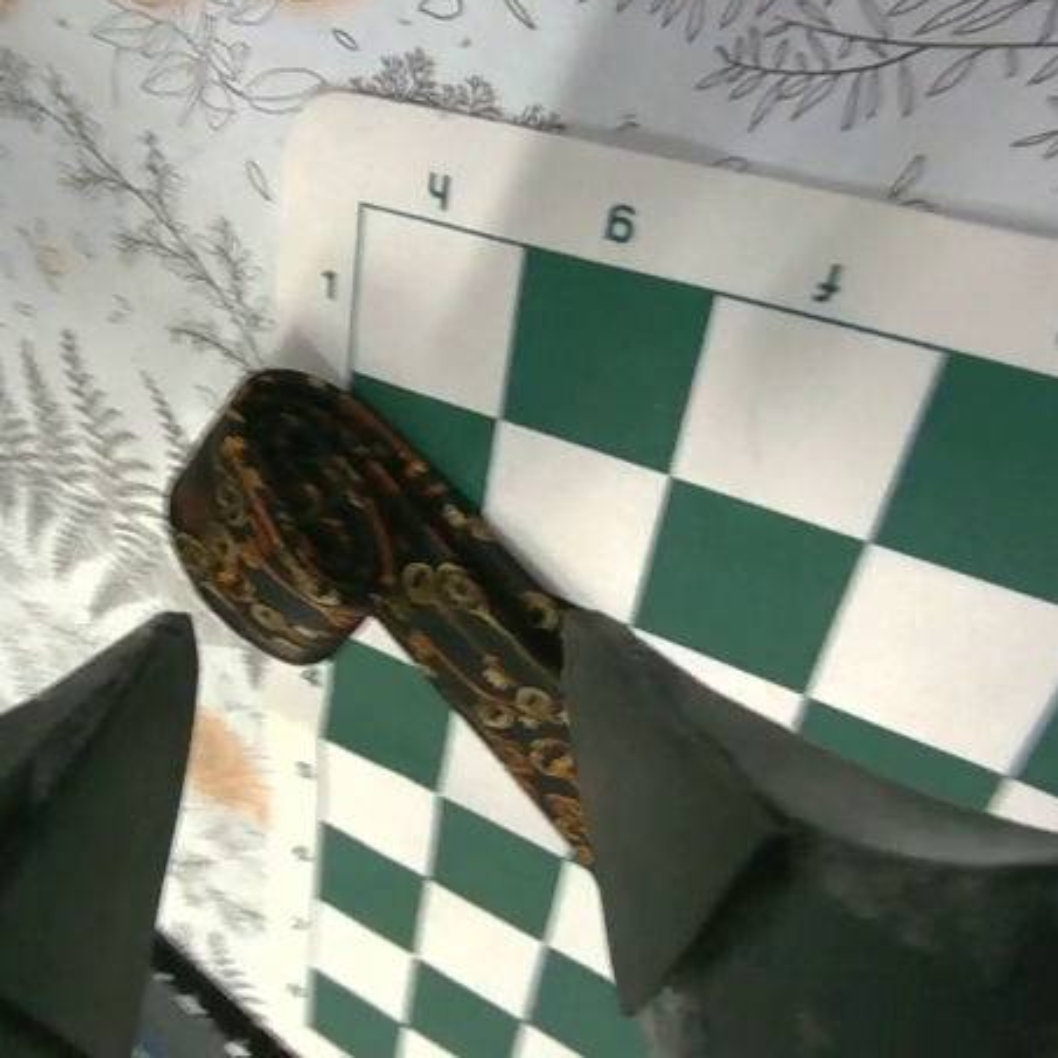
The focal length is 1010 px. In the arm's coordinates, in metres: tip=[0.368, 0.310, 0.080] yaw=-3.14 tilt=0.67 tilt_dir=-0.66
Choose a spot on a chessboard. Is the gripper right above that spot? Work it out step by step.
Chessboard: at (933, 461)
Where the gripper would land: (573, 454)
Offset right in the image: about 0.063 m
Offset up in the image: about 0.014 m
Image right, in the arm's axes = (cos(yaw), sin(yaw)) = (cos(-3.14), sin(-3.14)) = (-1.000, -0.002)
Image up, in the arm's axes = (-sin(yaw), cos(yaw)) = (0.002, -1.000)
Move = offset right * image right + offset up * image up = 0.063 * (-1.000, -0.002) + 0.014 * (0.002, -1.000) = (-0.063, -0.014) m
Goal = tip + move = (0.368, 0.310) + (-0.063, -0.014) = (0.305, 0.296) m
Distance to move = sqrt((-0.063)^2 + (-0.014)^2) = 0.065 m
Lined up (within 0.02 m)? 0.065 >= 0.02, so no
